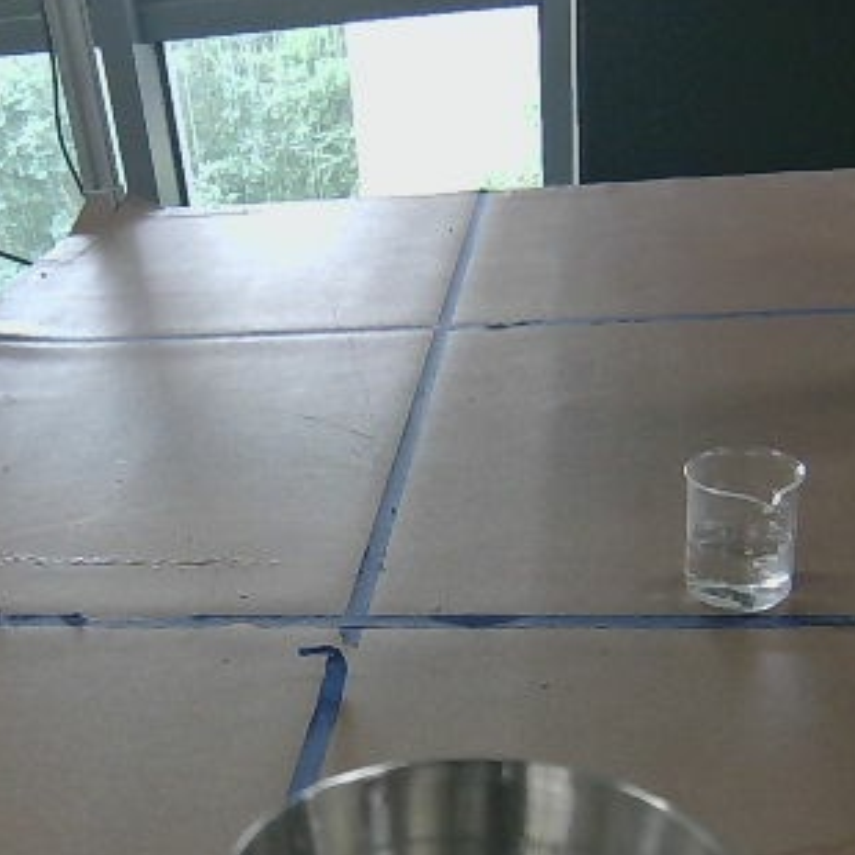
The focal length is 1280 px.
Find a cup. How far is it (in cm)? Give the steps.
Position in the image: (746, 550)
Edges: (688, 529), (795, 529)
Apparent span = 795 - 688 = 107 px
Physical span ≈ 4.5 cm
Depth = focal length * physical span / apparent span = 1280 * 4.5 / 107 = 53.8 cm
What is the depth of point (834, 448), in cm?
69.6
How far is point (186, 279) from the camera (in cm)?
108.6
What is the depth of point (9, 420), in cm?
83.8
